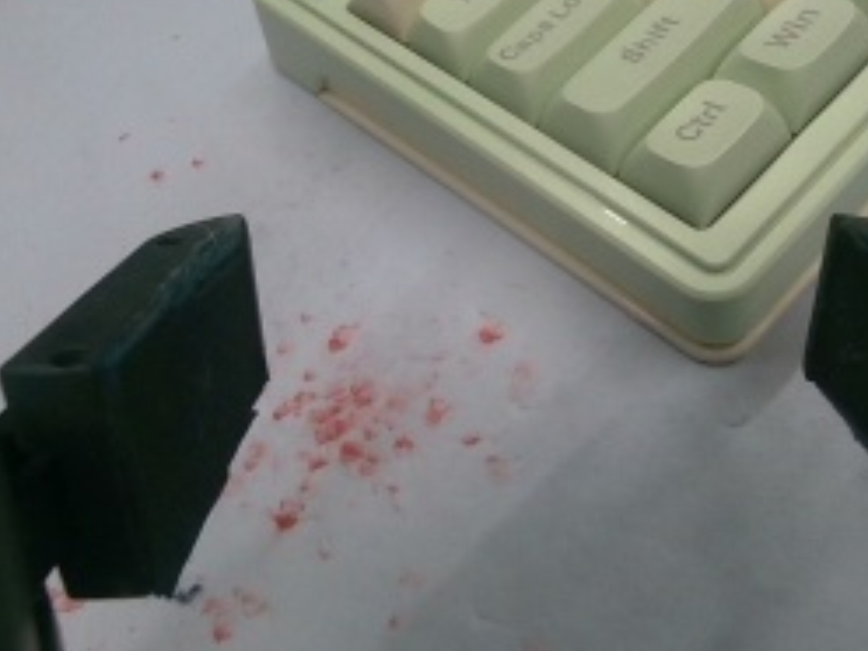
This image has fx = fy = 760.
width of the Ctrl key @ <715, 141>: 2.2 centimetres
